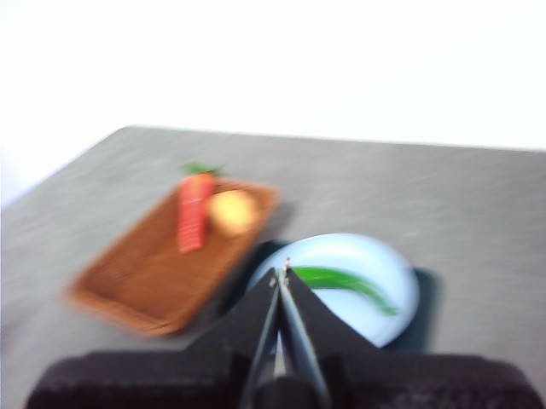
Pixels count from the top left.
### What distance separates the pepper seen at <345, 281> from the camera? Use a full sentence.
The distance from the camera to the pepper seen at <345, 281> is 49.2 cm.

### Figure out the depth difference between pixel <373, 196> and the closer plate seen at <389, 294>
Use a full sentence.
The range offset of pixel <373, 196> beyond the plate seen at <389, 294> is 17.3 cm.

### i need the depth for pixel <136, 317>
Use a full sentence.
The distance from the camera to pixel <136, 317> is 45.6 cm.

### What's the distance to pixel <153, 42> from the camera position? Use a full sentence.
The photo places pixel <153, 42> at a depth of 86.0 cm.

